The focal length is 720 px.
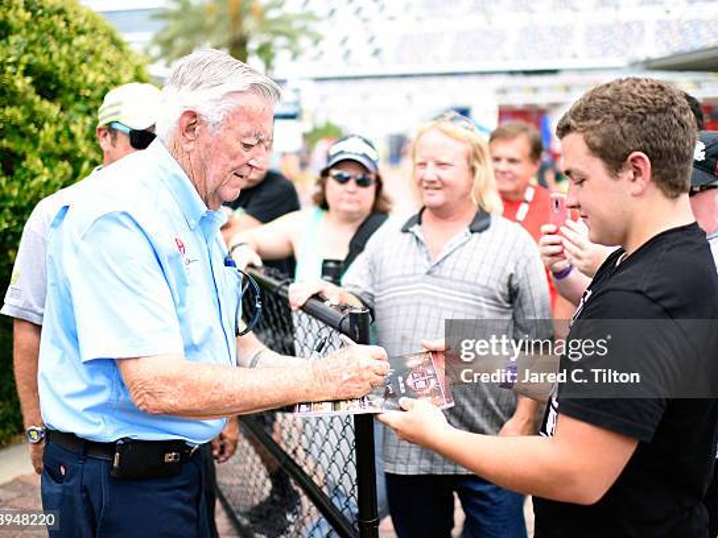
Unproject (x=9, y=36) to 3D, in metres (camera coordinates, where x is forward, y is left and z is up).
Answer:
(4.13, 1.97, 1.32)

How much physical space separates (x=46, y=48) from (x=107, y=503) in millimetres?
3329

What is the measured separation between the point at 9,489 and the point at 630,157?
13.4 ft

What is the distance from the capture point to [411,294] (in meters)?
2.80

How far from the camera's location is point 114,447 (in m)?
1.90

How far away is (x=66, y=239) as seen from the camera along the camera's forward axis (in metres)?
1.74

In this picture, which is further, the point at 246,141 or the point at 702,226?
the point at 702,226

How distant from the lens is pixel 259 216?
486 cm

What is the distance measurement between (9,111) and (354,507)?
2.88 metres

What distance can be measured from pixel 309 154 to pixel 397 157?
15496 mm

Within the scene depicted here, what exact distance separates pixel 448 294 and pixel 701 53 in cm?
1056

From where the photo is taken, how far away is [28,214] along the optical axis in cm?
417

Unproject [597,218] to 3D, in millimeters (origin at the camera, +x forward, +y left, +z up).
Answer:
(1557, -516, 110)

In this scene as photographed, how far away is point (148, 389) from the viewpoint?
170 centimetres

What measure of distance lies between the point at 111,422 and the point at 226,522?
2.54 metres

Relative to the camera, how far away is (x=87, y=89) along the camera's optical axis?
4.57m

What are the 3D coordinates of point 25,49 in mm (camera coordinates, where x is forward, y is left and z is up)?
(4259, 1947, 1284)

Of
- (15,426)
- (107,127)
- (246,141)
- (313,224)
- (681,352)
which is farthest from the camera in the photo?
(15,426)

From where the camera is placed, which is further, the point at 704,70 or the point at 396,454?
the point at 704,70

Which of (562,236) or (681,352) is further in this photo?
(562,236)

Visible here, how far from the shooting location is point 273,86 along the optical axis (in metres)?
1.97

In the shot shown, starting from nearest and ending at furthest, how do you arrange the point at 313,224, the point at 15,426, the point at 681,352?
1. the point at 681,352
2. the point at 313,224
3. the point at 15,426

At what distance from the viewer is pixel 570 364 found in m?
1.49
